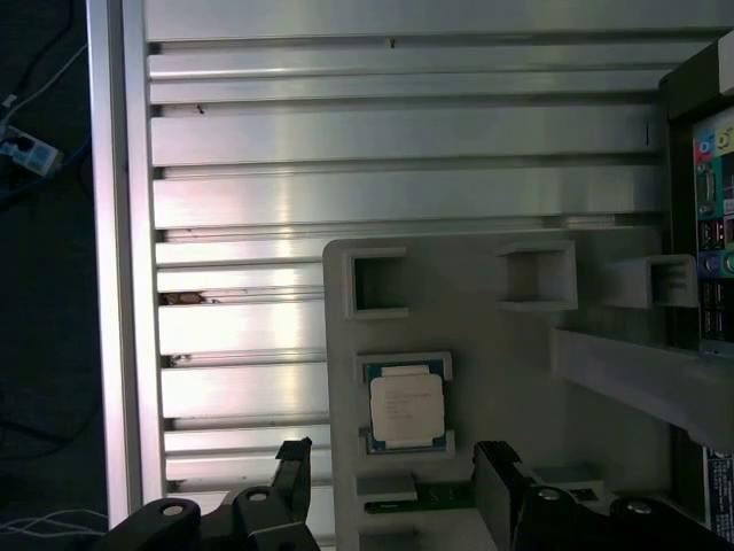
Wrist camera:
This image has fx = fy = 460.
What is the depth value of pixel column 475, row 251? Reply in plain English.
Seen from the camera, pixel column 475, row 251 lies at a depth of 28.3 centimeters.
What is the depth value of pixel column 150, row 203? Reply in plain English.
Seen from the camera, pixel column 150, row 203 lies at a depth of 28.6 centimeters.
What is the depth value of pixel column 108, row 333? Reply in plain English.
Seen from the camera, pixel column 108, row 333 lies at a depth of 28.2 centimeters.
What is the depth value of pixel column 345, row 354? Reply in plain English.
Seen from the camera, pixel column 345, row 354 lies at a depth of 28.1 centimeters.
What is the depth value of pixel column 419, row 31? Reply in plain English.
Seen from the camera, pixel column 419, row 31 lies at a depth of 28.9 centimeters.
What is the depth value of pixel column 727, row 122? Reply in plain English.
Seen from the camera, pixel column 727, row 122 lies at a depth of 25.0 centimeters.
